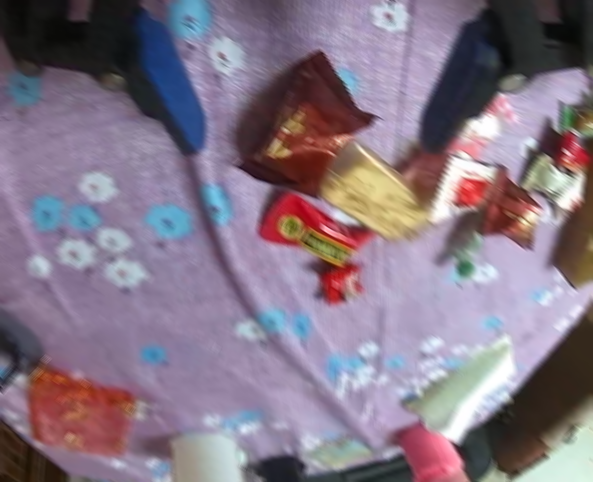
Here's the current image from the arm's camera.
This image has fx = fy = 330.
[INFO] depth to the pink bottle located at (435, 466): 38.8 centimeters
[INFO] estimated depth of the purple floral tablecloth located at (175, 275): 20.0 centimeters
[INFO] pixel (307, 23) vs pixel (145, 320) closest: pixel (307, 23)
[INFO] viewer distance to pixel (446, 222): 22.4 centimeters
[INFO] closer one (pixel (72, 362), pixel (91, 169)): pixel (91, 169)
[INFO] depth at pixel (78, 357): 22.3 centimeters
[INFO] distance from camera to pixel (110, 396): 24.9 centimeters
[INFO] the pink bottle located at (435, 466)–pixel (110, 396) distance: 45.7 centimeters
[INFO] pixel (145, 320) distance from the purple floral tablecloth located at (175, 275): 5.0 centimeters
